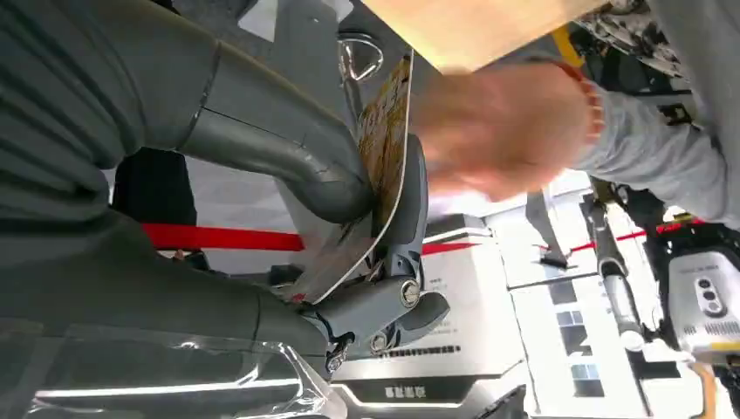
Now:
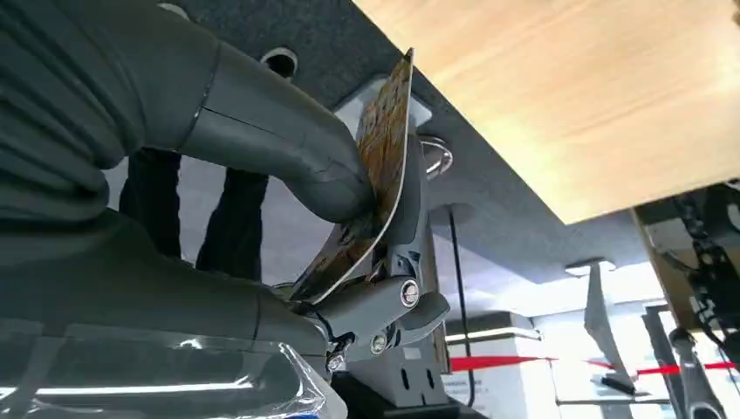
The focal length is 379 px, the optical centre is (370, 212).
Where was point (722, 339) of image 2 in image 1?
[626, 202]
